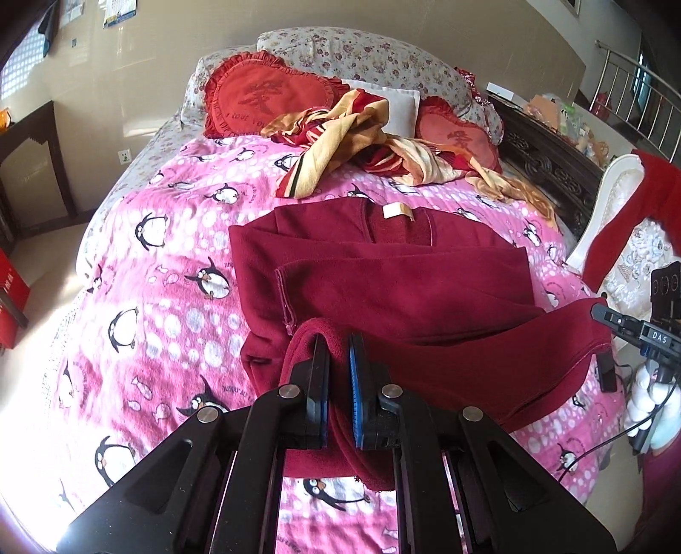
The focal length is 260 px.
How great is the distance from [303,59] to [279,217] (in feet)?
2.434

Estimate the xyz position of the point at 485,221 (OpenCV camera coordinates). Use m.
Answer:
(0.251, -0.097, 0.387)

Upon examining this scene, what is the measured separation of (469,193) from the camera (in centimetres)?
45.6

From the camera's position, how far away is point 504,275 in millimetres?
313

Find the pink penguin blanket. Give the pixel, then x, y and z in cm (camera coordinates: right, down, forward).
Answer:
[170,298], at (-16.6, 1.9, 22.3)

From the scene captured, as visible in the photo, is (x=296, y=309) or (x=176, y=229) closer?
(x=296, y=309)

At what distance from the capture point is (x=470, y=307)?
11.11 inches

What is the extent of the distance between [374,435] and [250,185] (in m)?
0.342

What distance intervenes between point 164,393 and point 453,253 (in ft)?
1.181

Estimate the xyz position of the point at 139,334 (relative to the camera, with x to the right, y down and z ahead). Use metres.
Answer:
(-0.186, 0.052, 0.193)

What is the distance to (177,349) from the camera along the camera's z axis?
201mm

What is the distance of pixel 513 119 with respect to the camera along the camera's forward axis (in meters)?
0.969

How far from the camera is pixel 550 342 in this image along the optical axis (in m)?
0.202

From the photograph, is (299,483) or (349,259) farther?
(349,259)

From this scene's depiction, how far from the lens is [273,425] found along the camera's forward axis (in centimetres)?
6.5

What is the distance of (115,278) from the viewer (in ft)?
0.790

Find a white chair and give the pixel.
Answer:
[633,240]

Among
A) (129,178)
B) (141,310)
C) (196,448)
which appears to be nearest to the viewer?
(196,448)

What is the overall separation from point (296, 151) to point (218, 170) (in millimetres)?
142
